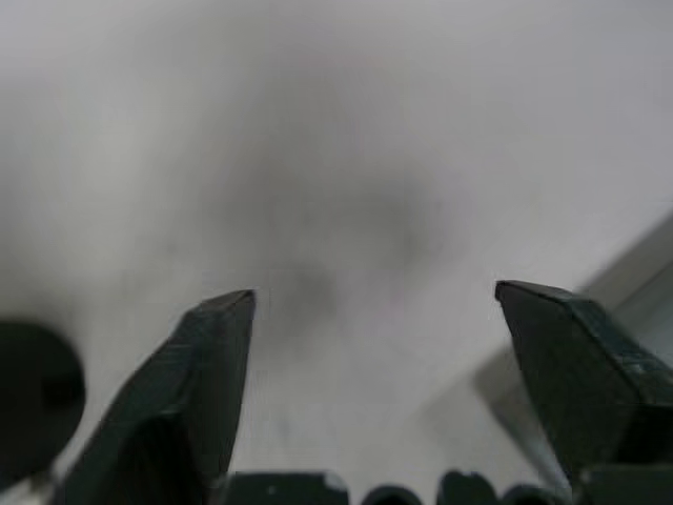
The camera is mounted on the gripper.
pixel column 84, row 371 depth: 5.9 in.
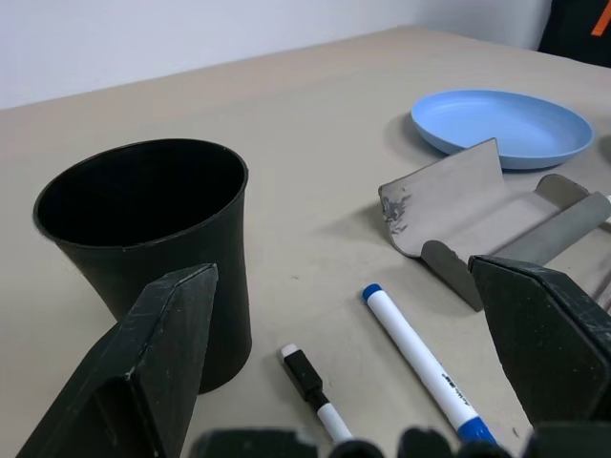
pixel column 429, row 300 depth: 9.9 in.
